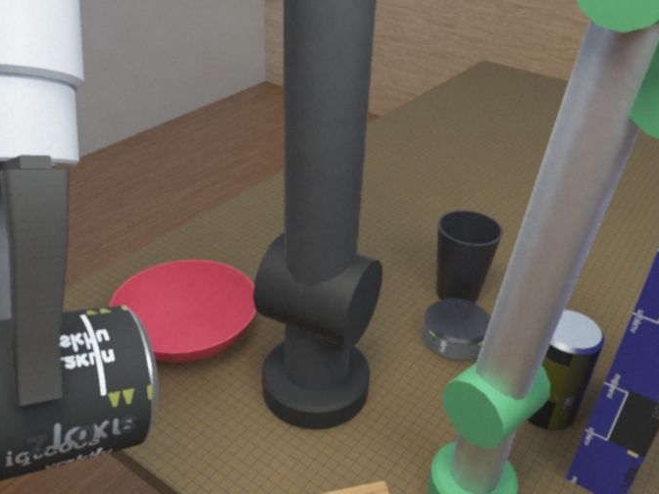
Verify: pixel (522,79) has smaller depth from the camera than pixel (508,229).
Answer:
no
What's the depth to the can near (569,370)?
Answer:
25 inches
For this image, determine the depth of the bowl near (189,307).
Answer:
32 inches
